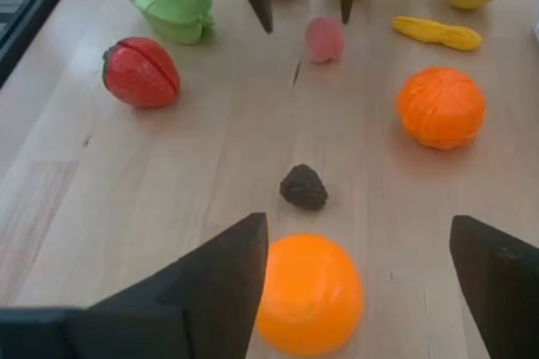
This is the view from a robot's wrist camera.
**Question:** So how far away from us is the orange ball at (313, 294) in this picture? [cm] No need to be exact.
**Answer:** 15

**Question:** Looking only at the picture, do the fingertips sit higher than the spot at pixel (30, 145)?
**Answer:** no

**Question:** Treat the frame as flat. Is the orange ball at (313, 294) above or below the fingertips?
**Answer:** below

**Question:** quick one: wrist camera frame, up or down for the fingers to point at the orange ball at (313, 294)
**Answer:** down

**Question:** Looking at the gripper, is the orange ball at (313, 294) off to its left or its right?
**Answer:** left

